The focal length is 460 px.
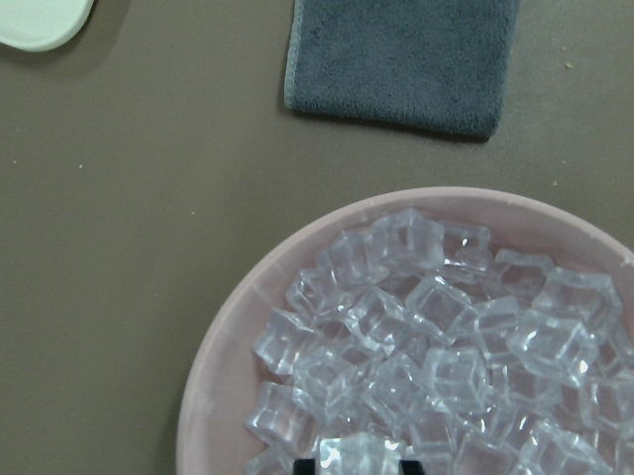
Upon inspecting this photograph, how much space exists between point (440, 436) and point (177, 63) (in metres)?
0.252

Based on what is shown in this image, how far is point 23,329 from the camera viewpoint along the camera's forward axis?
278mm

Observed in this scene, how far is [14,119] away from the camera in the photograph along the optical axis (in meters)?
0.283

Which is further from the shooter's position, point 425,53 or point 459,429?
point 425,53

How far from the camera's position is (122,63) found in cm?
28.0

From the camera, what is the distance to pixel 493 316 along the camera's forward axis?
0.679 feet

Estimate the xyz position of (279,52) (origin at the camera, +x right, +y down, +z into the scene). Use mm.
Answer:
(-23, -110, 274)

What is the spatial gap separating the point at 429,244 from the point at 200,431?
0.394ft

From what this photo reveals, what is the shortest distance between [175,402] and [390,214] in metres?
0.179

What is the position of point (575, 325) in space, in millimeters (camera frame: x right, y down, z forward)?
(104, 36, 186)

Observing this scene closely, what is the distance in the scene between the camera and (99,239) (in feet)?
0.910

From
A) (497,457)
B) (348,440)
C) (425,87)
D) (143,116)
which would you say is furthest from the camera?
(143,116)

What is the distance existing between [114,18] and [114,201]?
11.3 centimetres

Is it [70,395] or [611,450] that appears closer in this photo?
[611,450]

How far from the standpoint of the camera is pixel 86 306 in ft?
0.906

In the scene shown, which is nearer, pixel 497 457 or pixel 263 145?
pixel 497 457

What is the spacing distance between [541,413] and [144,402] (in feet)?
0.705

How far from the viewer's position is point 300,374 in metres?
0.217

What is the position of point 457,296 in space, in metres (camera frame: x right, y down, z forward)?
(0.064, 0.028, 0.213)

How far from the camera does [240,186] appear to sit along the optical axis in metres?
0.273

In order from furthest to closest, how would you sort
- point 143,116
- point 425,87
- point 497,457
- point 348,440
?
point 143,116
point 425,87
point 497,457
point 348,440

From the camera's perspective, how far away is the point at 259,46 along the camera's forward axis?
0.275 m

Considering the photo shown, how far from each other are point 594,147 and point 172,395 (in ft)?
0.933
